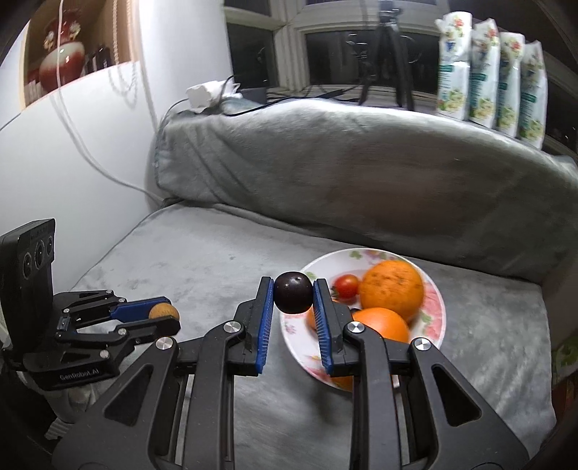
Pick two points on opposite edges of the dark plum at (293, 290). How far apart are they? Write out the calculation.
Actual size ≈ 2.4 cm
Edges: (293, 271), (293, 314)
Size in the image = 314 - 271 = 43 px
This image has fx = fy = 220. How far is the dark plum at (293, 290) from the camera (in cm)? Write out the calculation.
Depth = focal length * actual size / size in the image = 220 * 2.4 / 43 = 12.3 cm
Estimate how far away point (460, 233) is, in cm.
23.7
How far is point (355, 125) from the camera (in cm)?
23.5
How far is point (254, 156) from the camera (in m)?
0.321
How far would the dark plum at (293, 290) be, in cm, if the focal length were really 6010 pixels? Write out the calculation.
Depth = focal length * actual size / size in the image = 6010 * 2.4 / 43 = 335.4 cm
